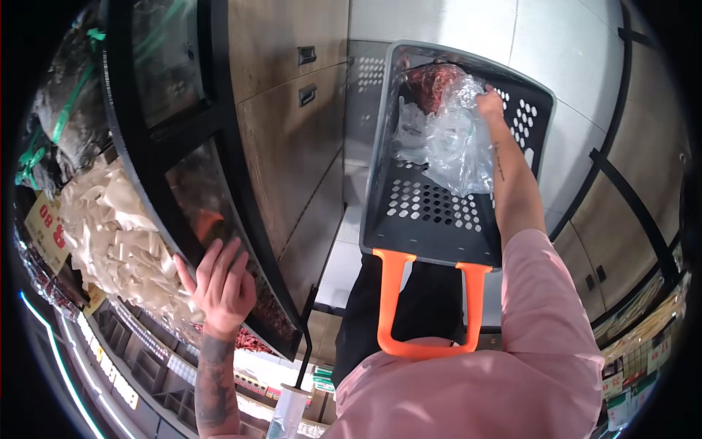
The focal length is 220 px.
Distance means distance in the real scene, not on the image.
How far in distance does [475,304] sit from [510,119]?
1.631ft

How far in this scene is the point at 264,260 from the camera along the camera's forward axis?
431mm

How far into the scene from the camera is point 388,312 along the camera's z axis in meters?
0.429

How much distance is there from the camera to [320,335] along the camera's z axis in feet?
7.078

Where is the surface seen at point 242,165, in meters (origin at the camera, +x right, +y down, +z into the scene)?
(-0.168, -0.074, 0.293)

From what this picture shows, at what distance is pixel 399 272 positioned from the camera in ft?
1.594

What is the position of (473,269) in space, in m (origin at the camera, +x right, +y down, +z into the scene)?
(0.282, 0.130, 0.477)

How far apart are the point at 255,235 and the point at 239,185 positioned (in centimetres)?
11.3

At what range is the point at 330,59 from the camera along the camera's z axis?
50.5 cm

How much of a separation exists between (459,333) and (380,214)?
0.368 m

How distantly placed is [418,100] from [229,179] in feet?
2.224

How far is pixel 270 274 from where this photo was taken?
0.469 m

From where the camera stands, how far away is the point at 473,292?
0.438 m

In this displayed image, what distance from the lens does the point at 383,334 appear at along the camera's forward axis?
1.337 ft

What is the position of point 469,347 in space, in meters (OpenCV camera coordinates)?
(0.242, 0.283, 0.375)

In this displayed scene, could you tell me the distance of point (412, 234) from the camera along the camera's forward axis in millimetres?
544
